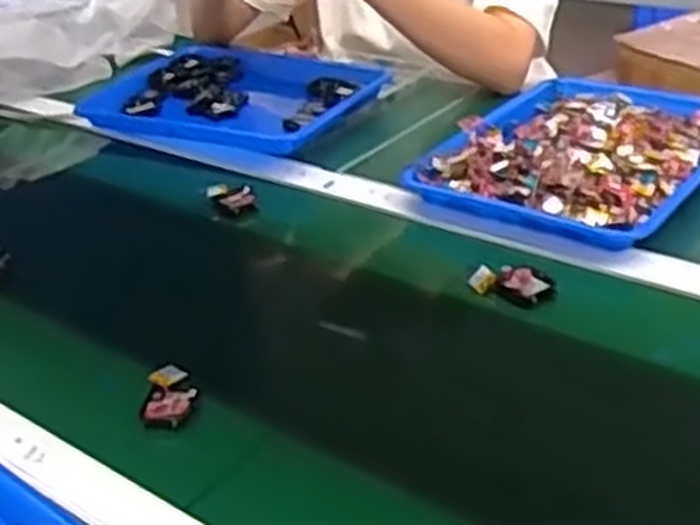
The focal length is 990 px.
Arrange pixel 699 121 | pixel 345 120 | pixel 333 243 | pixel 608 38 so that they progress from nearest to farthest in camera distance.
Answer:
pixel 699 121, pixel 345 120, pixel 333 243, pixel 608 38

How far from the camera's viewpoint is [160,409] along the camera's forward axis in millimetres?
705

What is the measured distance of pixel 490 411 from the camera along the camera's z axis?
4.440 ft

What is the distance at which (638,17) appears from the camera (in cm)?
262.6

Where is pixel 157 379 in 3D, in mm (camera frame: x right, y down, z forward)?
(-141, 86, 723)

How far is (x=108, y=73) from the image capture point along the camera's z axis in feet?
4.401

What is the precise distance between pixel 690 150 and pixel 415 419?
0.595m

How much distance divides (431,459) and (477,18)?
2.009 ft

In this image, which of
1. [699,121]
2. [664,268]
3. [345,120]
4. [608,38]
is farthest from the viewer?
[608,38]

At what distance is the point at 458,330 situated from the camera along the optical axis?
1350 millimetres

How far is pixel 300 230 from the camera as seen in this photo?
1260mm

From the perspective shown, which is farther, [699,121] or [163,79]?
[163,79]

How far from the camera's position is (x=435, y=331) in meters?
1.349

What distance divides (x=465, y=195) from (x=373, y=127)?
0.262m

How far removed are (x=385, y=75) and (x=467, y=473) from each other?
0.559 m

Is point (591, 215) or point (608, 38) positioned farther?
point (608, 38)

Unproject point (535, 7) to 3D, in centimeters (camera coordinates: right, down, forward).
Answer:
(21.7, -29.9, 116.6)

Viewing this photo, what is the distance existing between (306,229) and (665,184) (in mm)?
501

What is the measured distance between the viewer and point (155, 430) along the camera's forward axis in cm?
69.8

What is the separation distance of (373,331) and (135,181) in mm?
456

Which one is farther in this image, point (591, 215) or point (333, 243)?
point (333, 243)

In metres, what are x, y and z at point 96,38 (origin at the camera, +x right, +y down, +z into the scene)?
(-0.341, -0.300, 1.302)

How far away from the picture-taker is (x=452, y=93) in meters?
1.225
